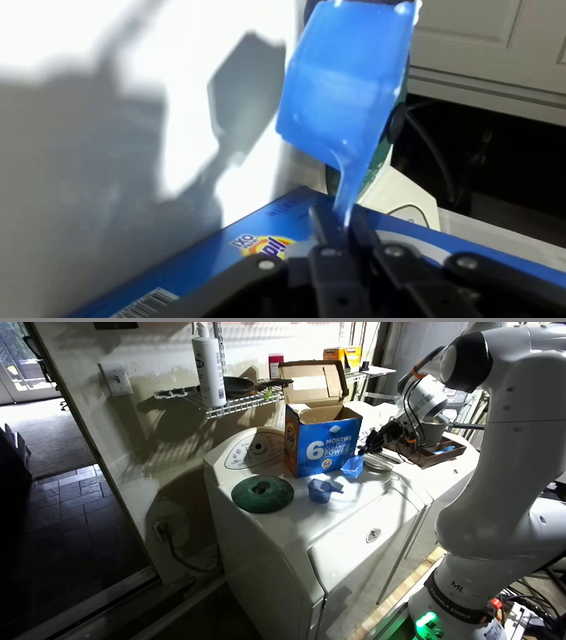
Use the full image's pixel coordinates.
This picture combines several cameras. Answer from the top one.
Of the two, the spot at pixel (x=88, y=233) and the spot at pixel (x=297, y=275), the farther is the spot at pixel (x=88, y=233).
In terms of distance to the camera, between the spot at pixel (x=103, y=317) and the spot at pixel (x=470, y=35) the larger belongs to the spot at pixel (x=470, y=35).
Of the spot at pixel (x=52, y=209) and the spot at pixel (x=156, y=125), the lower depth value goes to the spot at pixel (x=52, y=209).
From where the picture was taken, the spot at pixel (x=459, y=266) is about 121 millimeters away.
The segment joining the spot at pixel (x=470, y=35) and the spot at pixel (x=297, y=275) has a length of 1718 millimeters.
